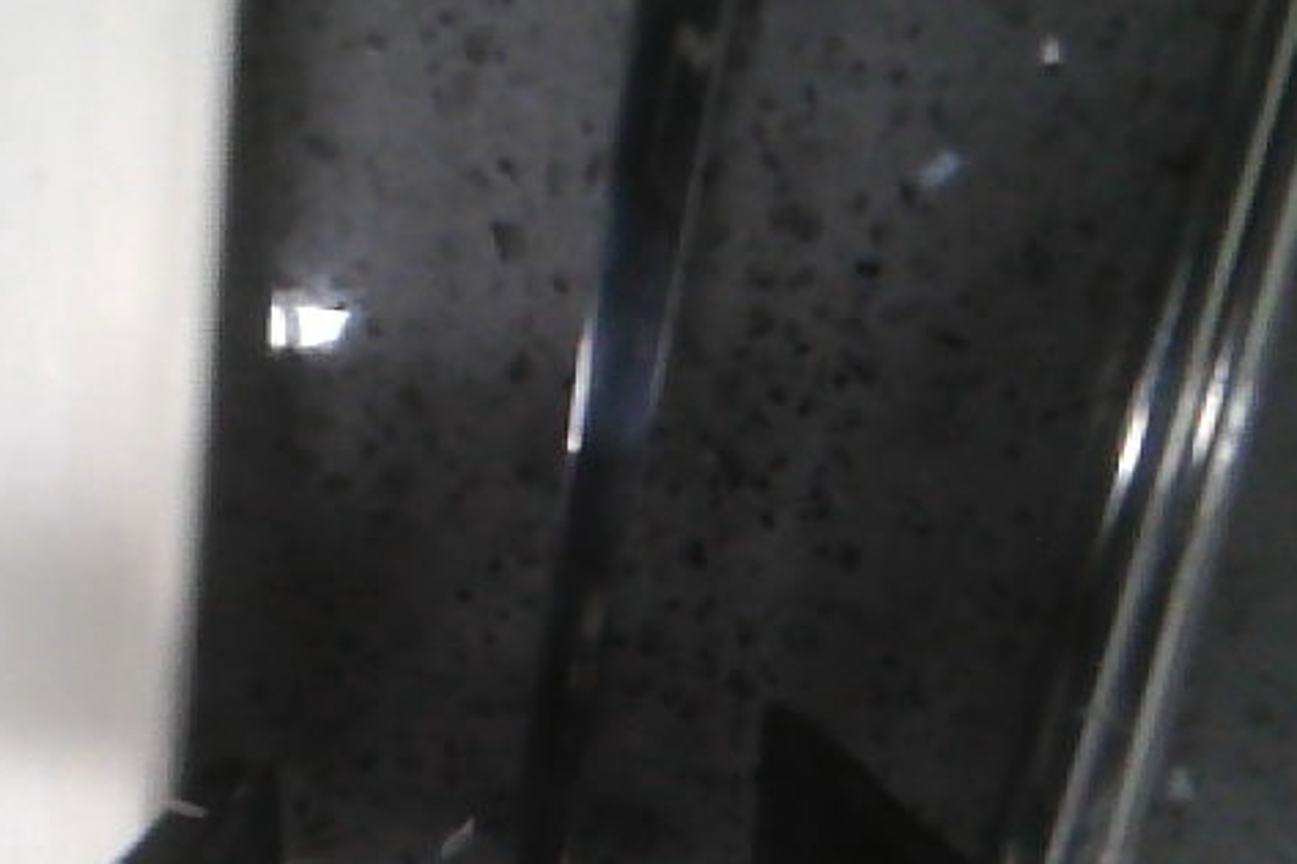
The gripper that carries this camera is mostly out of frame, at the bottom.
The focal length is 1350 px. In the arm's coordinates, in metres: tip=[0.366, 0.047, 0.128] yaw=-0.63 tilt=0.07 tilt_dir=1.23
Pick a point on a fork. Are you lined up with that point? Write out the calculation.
Fork: pixel (593, 547)
Spot straight below the gripper: (536, 768)
Gap right in the picture ≈ 0.006 m
Gap up in the picture ≈ 0.023 m
Picture right, in the arm's axes = (cos(yaw), sin(yaw)) = (cos(-0.63), sin(-0.63)) = (0.808, -0.589)
Picture up, in the arm's axes = (-sin(yaw), cos(yaw)) = (0.589, 0.808)
Move = gap right · picture right + gap up · picture up = 0.006 · (0.808, -0.589) + 0.023 · (0.589, 0.808) = (0.018, 0.015) m
New position = tip + move = (0.366, 0.047) + (0.018, 0.015) = (0.384, 0.062) m
Distance to move = √(0.018² + 0.015²) = 0.023 m
Lined up (within 0.02 m)? 0.023 ≥ 0.02, so no
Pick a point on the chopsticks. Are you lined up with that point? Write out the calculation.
Chopsticks: pixel (1183, 464)
Spot straight below the gripper: (536, 768)
Gap right in the picture ≈ 0.058 m
Gap up in the picture ≈ 0.030 m
Picture right, in the arm's axes = (cos(yaw), sin(yaw)) = (cos(-0.63), sin(-0.63)) = (0.808, -0.589)
Picture up, in the arm's axes = (-sin(yaw), cos(yaw)) = (0.589, 0.808)
Move = gap right · picture right + gap up · picture up = 0.058 · (0.808, -0.589) + 0.030 · (0.589, 0.808) = (0.065, -0.010) m
New position = tip + move = (0.366, 0.047) + (0.065, -0.010) = (0.431, 0.037) m
Distance to move = √(0.065² + (-0.010)²) = 0.066 m
Lined up (within 0.02 m)? 0.066 ≥ 0.02, so no
